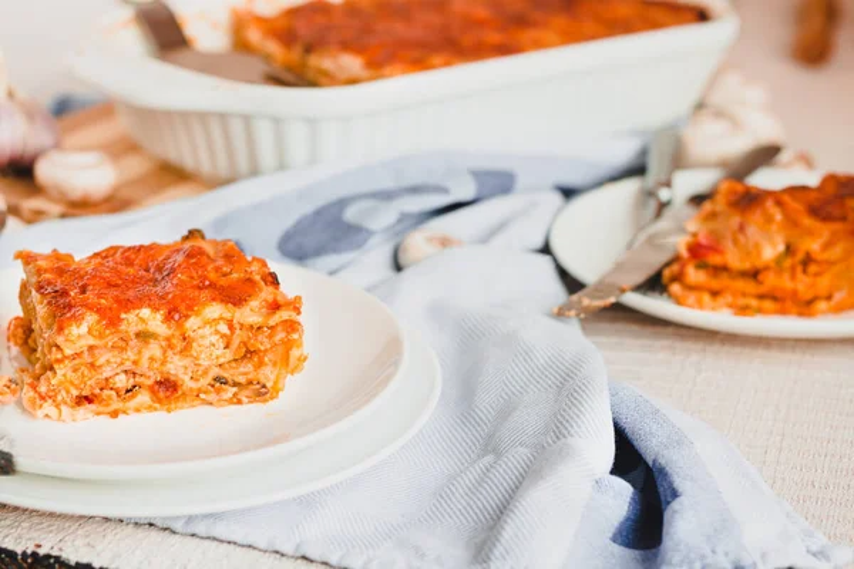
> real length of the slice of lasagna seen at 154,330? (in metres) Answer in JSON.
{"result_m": 0.094}
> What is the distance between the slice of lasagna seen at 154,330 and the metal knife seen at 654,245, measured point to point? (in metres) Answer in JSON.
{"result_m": 0.214}
